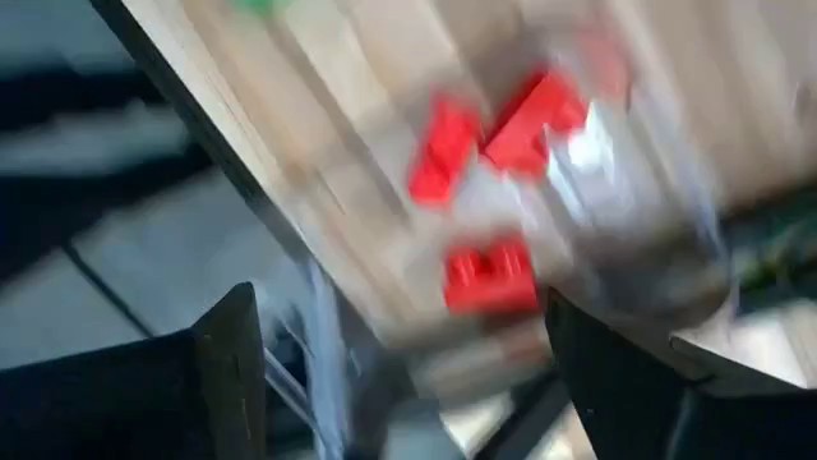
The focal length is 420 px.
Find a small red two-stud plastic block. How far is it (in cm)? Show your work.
Location: (489, 276)
Opposite edges: (445, 282), (533, 271)
Span in pixels = sqrt((533 - 445)^2 + (282 - 271)^2) = 89 px
Real span: about 6.2 cm
Depth = focal length * real span / span in pixels = 420 * 6.2 / 89 = 29.3 cm
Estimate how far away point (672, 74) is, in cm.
24.5
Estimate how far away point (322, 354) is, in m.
0.311
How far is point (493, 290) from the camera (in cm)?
28.6
